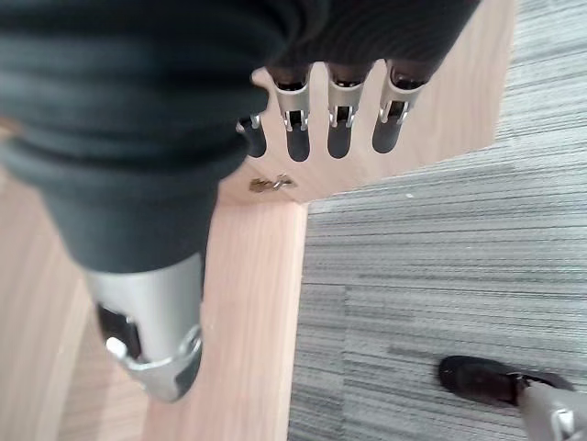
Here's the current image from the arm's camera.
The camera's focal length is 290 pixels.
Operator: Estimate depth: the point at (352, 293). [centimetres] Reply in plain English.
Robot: The depth is 58.0 centimetres.
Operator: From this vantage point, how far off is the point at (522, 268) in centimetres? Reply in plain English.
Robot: That's 47.3 centimetres.
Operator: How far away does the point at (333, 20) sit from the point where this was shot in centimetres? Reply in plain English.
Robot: It's roughly 6.7 centimetres from the lens.
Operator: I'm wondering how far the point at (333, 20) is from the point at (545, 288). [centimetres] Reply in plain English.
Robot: It's about 57.4 centimetres.
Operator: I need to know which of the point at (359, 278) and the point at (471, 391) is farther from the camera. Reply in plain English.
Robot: The point at (359, 278), I'd say.
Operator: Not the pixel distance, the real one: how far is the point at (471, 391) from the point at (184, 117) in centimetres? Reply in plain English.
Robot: approx 54.3 centimetres
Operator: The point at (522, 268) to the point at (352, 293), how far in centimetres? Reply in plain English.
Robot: My estimate is 27.8 centimetres.
